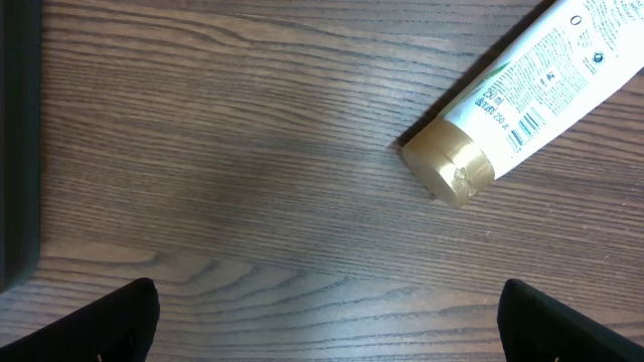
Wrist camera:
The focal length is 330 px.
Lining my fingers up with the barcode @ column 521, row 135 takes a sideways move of 10.4 centimetres right.
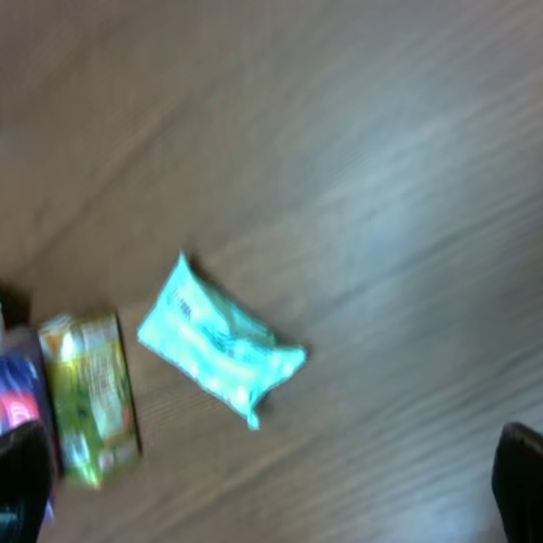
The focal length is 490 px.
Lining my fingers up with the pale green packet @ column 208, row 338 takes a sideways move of 4.8 centimetres left.
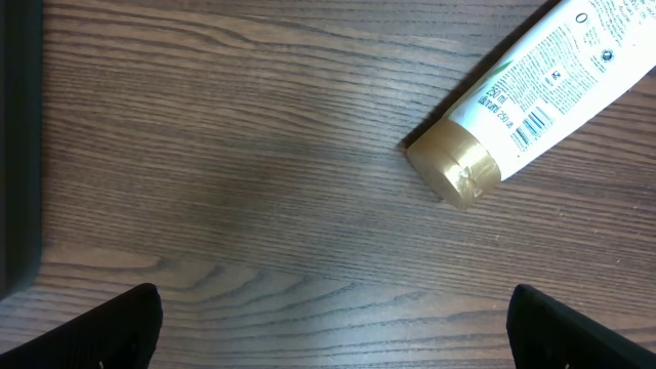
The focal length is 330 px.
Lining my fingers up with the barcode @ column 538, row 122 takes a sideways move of 10.9 centimetres right.
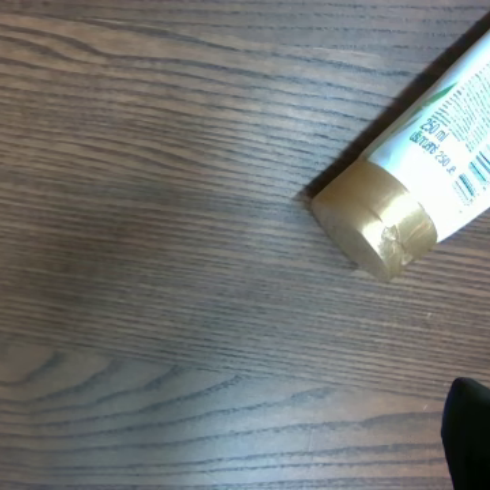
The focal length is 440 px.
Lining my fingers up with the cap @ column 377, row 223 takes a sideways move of 6.7 centimetres right.
